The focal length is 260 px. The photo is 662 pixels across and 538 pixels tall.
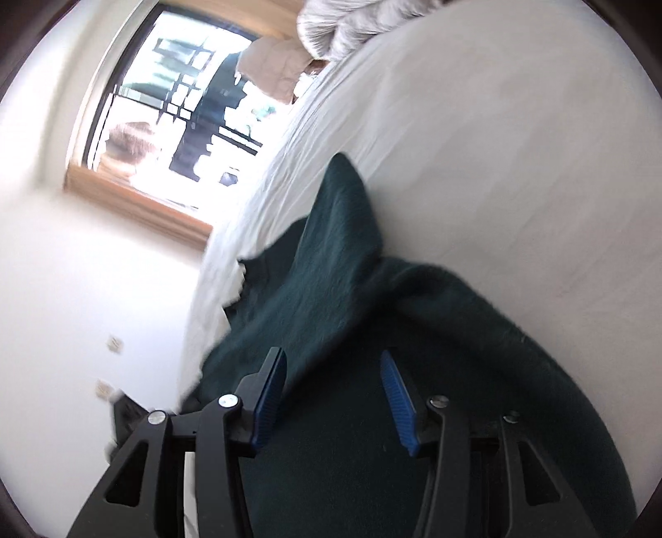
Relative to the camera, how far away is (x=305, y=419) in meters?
0.186

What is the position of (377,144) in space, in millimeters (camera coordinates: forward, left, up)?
(295, -60, 191)

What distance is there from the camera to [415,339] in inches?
6.08

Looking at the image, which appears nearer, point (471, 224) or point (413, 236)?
point (471, 224)

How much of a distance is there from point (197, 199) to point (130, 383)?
2.893 metres

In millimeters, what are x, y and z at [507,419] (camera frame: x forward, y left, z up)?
(64, -61, -46)

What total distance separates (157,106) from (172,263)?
1.736 m

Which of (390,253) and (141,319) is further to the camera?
(141,319)

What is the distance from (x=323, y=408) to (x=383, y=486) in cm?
7.8

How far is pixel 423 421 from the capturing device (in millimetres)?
70

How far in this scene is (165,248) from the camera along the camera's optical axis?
6.813ft

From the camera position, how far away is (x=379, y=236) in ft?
0.680

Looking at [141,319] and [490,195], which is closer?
[490,195]

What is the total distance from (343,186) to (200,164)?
3.979m

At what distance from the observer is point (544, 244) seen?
4.16 inches

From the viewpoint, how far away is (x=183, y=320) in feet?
5.656

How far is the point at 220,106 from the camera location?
223.4 cm
